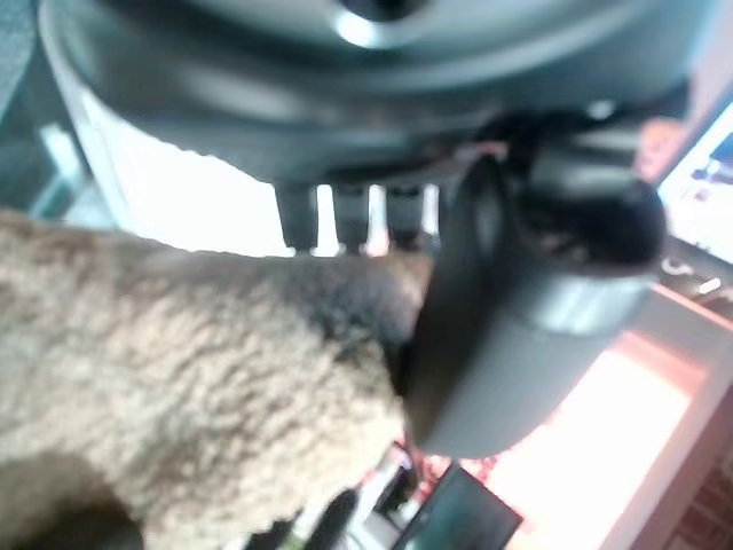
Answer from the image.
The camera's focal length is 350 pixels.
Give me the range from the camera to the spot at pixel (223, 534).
About 89 mm.
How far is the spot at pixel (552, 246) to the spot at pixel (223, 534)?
About 103 mm.
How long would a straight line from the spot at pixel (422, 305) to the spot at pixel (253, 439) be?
About 57 mm.
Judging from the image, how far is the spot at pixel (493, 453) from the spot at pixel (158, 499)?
About 85 mm.
